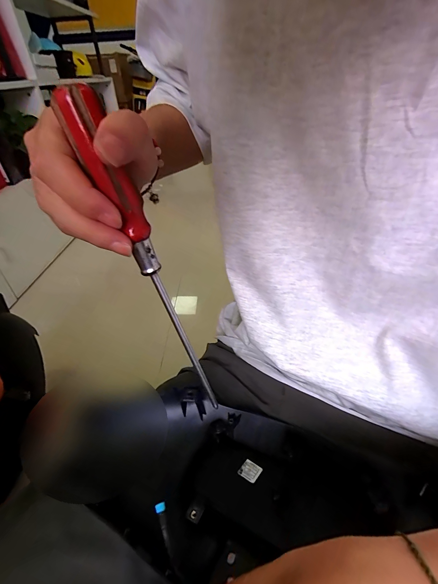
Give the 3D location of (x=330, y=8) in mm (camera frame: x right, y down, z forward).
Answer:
(55, -139, 139)

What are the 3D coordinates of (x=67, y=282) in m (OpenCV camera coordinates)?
(-0.873, -0.053, 1.637)

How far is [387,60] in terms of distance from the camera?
133mm

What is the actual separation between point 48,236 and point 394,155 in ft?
5.664

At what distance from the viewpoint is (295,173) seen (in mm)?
199

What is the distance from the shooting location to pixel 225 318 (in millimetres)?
407

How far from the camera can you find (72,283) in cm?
166.6

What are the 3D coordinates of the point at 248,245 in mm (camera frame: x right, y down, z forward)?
(24, -38, 232)

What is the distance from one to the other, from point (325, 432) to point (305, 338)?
108 millimetres

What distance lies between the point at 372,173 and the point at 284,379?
20.4 cm

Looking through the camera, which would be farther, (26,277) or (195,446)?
(26,277)

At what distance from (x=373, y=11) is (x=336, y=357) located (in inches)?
8.14

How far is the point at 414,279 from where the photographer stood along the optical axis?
0.570 feet

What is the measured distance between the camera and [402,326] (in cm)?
20.1

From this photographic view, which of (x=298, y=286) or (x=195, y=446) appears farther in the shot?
(x=195, y=446)

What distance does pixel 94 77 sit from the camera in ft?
6.651

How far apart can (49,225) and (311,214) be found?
5.520 feet

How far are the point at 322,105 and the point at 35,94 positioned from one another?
1.817 meters

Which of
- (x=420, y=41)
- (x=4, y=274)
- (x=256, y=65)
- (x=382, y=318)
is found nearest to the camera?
(x=420, y=41)

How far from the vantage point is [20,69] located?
133.2 cm

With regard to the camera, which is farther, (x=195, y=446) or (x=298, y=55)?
(x=195, y=446)

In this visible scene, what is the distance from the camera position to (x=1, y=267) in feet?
3.961

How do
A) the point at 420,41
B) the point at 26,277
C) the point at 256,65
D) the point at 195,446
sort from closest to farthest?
the point at 420,41, the point at 256,65, the point at 195,446, the point at 26,277
